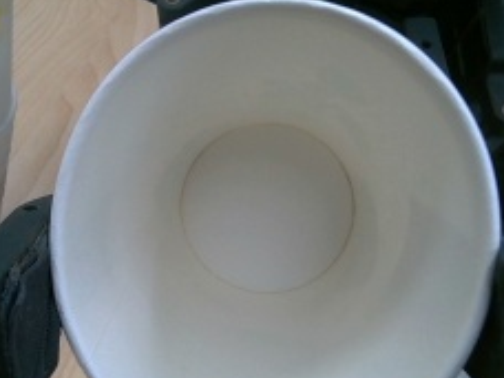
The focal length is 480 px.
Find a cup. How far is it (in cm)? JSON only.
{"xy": [268, 250], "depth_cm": 13.8}
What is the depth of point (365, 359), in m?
0.09
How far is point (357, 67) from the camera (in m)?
0.09
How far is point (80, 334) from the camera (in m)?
0.08
